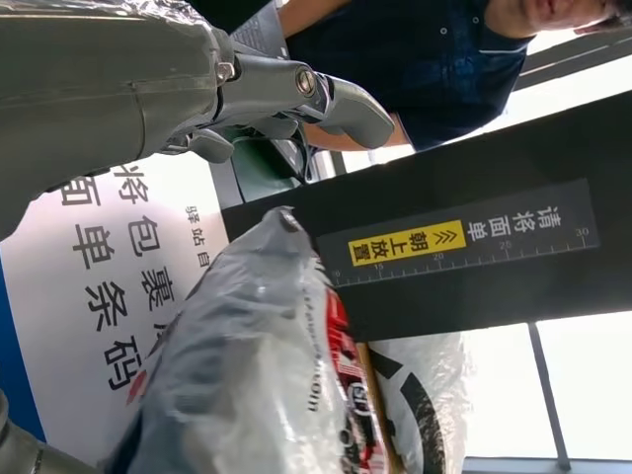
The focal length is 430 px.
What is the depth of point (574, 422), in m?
2.19
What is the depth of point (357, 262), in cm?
34.5
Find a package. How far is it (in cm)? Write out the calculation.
Location: (421, 364)
Endpoints: (385, 411), (468, 401)
Size in pixels = √((468 - 385)² + (411 - 401)²) = 84 px
True size ≈ 8.1 cm
Depth = focal length · true size / size in pixels = 430 · 8.1 / 84 = 41.5 cm
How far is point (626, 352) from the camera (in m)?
2.03
